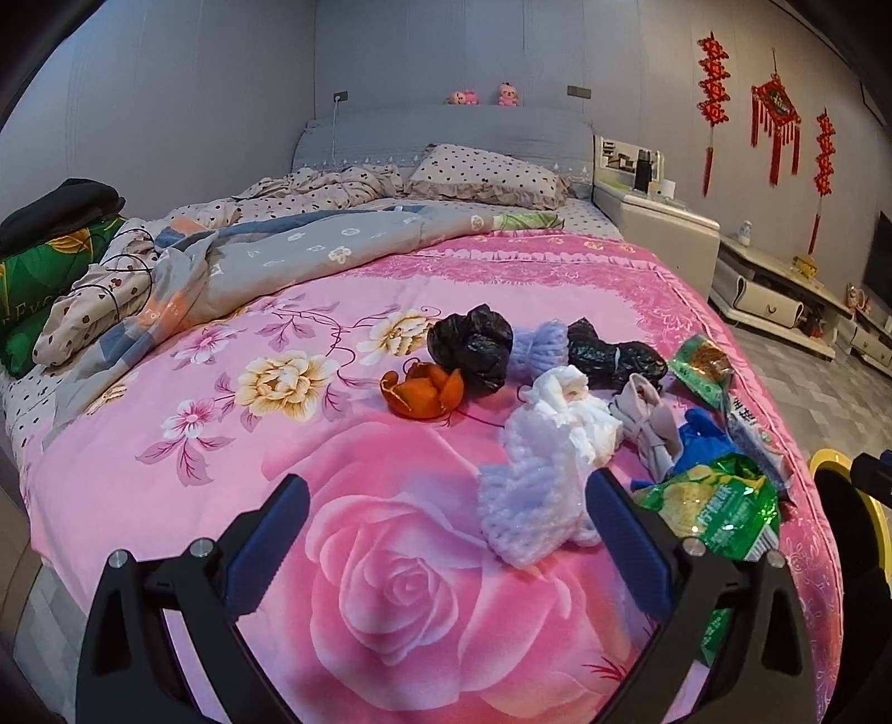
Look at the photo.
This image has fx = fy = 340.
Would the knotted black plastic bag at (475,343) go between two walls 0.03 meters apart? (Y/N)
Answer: N
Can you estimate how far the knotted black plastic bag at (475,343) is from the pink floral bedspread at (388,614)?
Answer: 0.199 meters
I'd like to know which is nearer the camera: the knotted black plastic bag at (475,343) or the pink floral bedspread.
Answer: the pink floral bedspread
